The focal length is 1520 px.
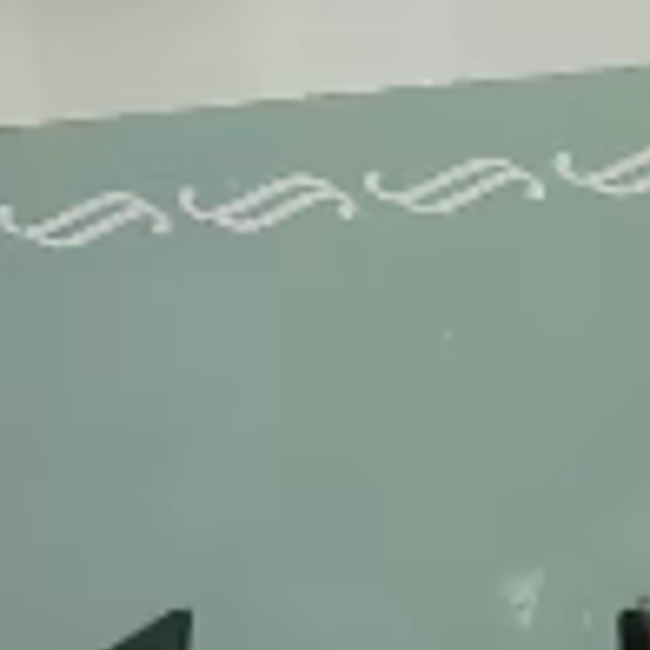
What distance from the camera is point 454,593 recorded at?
0.292 metres

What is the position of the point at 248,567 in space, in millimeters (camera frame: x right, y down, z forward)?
(-15, 47, 296)

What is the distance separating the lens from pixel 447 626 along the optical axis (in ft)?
0.960

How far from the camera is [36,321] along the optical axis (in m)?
0.296

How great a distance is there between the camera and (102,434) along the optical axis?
29.6 cm

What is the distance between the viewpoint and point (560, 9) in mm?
285

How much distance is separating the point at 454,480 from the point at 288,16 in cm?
9.4

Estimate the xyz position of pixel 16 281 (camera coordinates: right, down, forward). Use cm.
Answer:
(-5.9, -0.8, 29.6)

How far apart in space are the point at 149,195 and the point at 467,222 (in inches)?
2.40

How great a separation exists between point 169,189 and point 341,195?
3.3cm

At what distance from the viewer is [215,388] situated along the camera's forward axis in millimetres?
294

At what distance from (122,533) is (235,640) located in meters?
0.030

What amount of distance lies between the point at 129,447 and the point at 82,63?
0.243ft

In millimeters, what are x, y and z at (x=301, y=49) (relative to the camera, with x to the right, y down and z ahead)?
(-4, -52, 289)

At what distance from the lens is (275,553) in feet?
0.968

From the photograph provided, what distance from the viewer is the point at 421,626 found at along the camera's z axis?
0.962 ft

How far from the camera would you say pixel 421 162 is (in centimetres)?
28.9

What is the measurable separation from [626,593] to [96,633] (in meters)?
0.104
